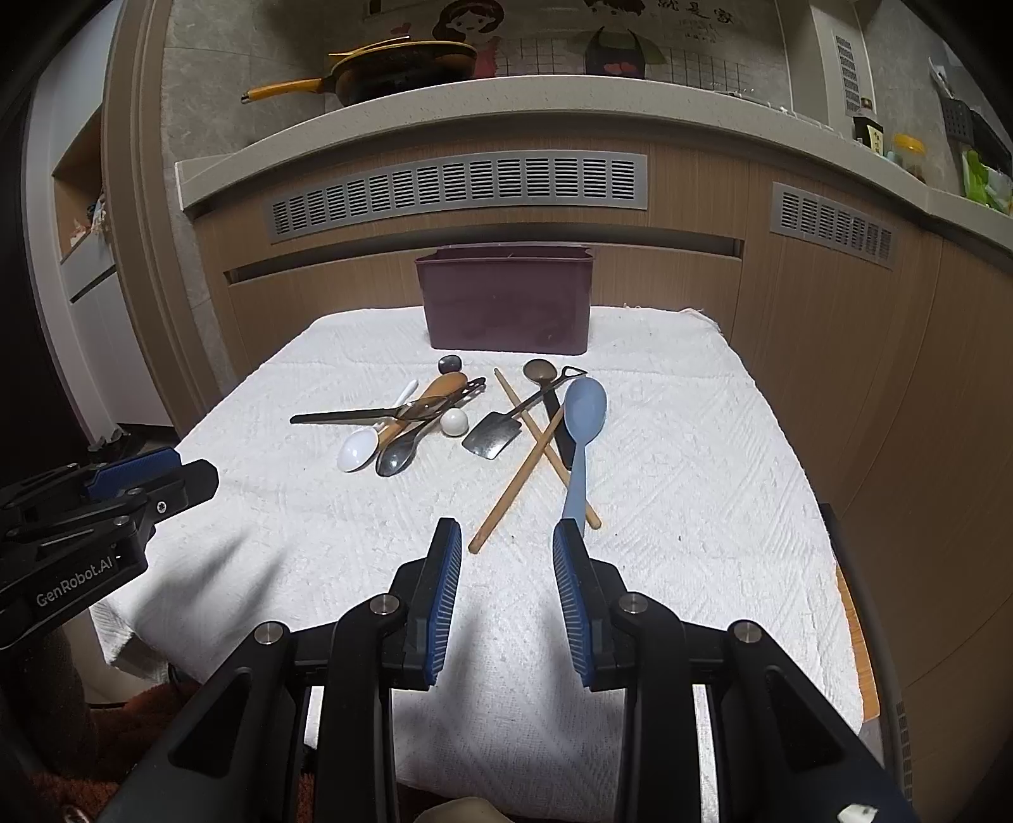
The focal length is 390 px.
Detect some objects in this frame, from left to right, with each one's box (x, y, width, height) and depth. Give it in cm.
white spoon: [337, 379, 81, 93], 28.6 cm
wooden spoon: [377, 372, 91, 78], 35.0 cm
purple plastic bin: [416, 244, 177, 111], 37.9 cm
white ball: [440, 408, 29, 29], 29.6 cm
metal spatula: [462, 366, 125, 94], 29.5 cm
wooden stick: [469, 407, 94, 146], 23.8 cm
metal ladle: [523, 358, 53, 112], 37.6 cm
blue spoon: [562, 377, 45, 159], 30.3 cm

